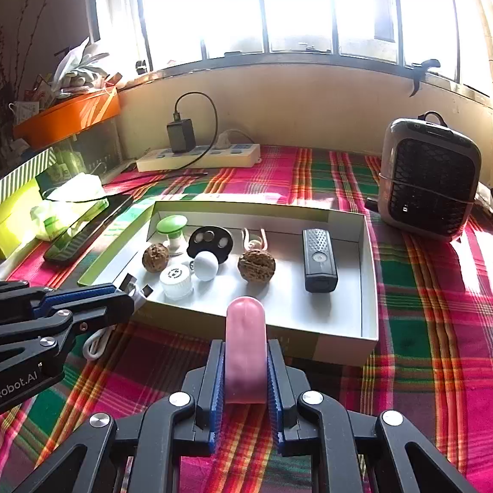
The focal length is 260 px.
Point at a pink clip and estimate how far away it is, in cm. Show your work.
Pixel: (244, 329)
Endpoints: (225, 350), (266, 350)
Apparent size = 266 − 225 = 41 px
True size ≈ 1.7 cm
Depth = focal length × true size ÷ apparent size = 260 × 1.7 ÷ 41 = 10.8 cm
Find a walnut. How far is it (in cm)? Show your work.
Pixel: (256, 264)
Endpoints: (237, 264), (275, 266)
Apparent size = √((275 − 237)² + (266 − 264)²) = 38 px
True size ≈ 3.1 cm
Depth = focal length × true size ÷ apparent size = 260 × 3.1 ÷ 38 = 21.2 cm
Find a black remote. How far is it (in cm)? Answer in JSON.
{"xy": [318, 256], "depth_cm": 21.5}
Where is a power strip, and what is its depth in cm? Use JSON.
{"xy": [244, 155], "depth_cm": 42.3}
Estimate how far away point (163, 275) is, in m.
0.22
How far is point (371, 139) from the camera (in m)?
0.44
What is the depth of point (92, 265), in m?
0.22
